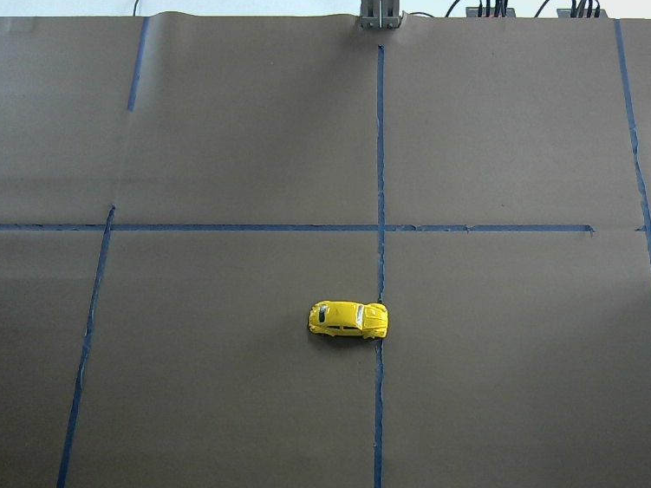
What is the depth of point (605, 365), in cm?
82.5
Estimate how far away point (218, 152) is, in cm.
93.9
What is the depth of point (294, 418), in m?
0.798
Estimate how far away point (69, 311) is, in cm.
85.1
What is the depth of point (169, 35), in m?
1.018
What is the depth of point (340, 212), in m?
0.904
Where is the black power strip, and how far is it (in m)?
(587, 9), 1.125 m
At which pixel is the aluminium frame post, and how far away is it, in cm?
(379, 8), 98.9 cm
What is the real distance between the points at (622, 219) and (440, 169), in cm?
28.2
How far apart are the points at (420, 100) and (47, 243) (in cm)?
60.8
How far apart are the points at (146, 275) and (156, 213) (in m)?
0.100
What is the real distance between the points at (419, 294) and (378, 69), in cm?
40.1
